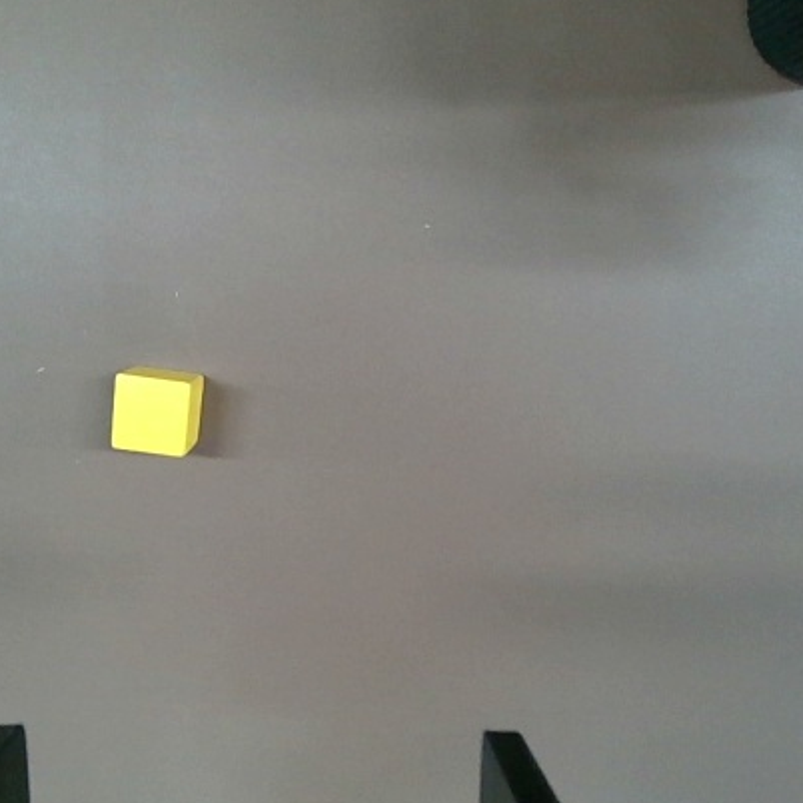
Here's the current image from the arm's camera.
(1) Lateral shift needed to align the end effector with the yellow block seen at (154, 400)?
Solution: Left by 8.7cm.
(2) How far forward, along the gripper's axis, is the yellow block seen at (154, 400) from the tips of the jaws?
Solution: About 34.1cm.
